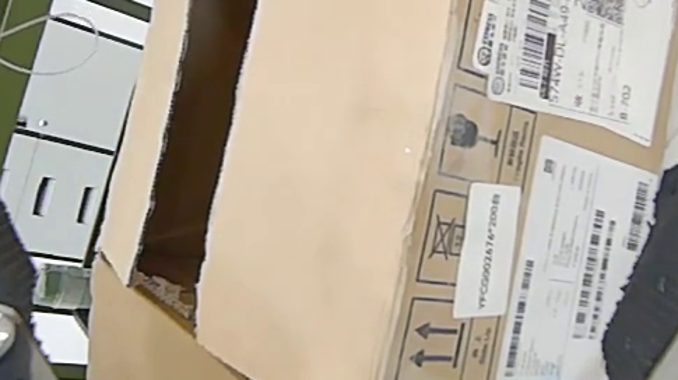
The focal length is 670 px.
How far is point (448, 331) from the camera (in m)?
0.24
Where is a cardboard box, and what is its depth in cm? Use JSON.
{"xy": [389, 168], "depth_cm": 23.7}
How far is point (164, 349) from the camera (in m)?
0.35
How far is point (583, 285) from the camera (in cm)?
27.9
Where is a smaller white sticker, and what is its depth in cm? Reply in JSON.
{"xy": [488, 245], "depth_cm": 24.6}
